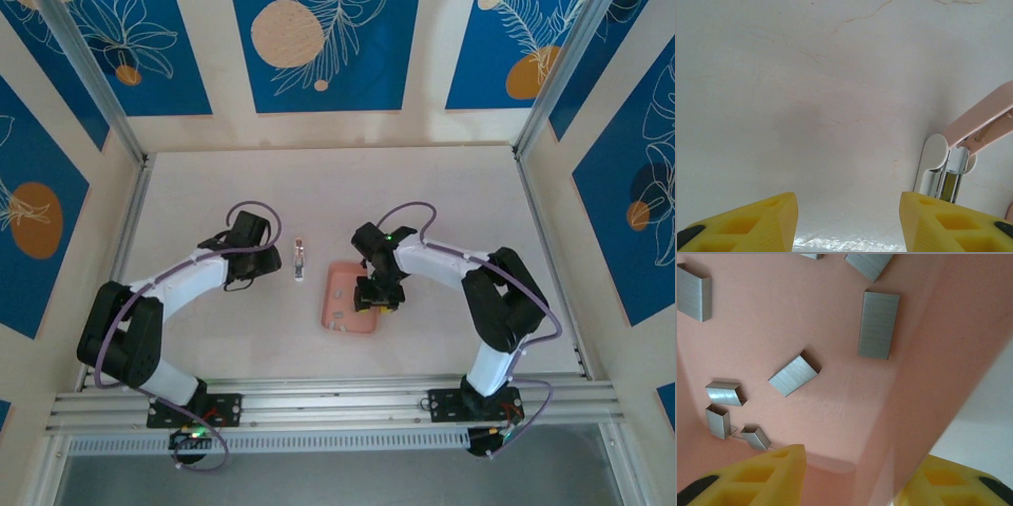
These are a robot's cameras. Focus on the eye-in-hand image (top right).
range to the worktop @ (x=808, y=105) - 14.2 centimeters.
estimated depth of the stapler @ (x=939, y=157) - 14.1 centimeters.
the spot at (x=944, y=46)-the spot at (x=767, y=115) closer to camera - The spot at (x=767, y=115).
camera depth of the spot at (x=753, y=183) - 13.5 centimeters.
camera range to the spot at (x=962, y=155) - 14.5 centimeters.
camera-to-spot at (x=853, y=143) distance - 14.9 centimeters.
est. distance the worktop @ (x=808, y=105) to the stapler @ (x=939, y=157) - 9.7 centimeters.
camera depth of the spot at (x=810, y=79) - 14.2 centimeters.
